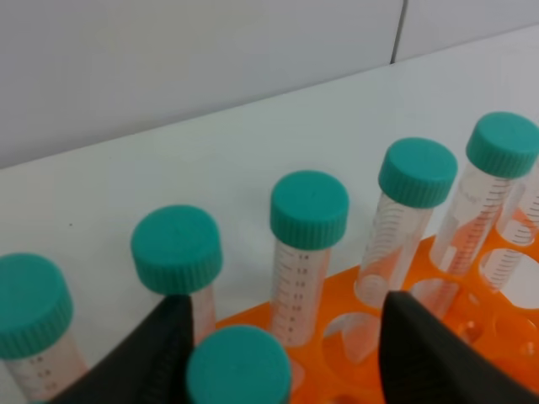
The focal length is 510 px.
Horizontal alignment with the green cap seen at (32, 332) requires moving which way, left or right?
left
